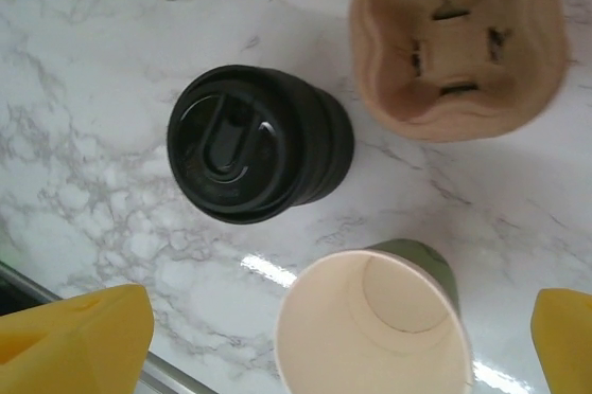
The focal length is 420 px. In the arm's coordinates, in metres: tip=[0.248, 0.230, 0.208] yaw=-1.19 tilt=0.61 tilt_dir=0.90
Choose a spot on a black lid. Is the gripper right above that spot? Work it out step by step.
Black lid: pixel (234, 132)
Where the gripper would land: (440, 224)
Gap right in the image ≈ -0.092 m
Gap up in the image ≈ 0.054 m
Image right, in the arm's axes = (cos(yaw), sin(yaw)) = (cos(-1.19), sin(-1.19)) = (0.372, -0.928)
Image up, in the arm's axes = (-sin(yaw), cos(yaw)) = (0.928, 0.372)
Move = gap right · image right + gap up · image up = -0.092 · (0.372, -0.928) + 0.054 · (0.928, 0.372) = (0.016, 0.105) m
Goal = tip + move = (0.248, 0.230) + (0.016, 0.105) = (0.264, 0.335) m
Length of the move = √(0.016² + 0.105²) = 0.106 m
Lined up (within 0.02 m)? 0.106 ≥ 0.02, so no
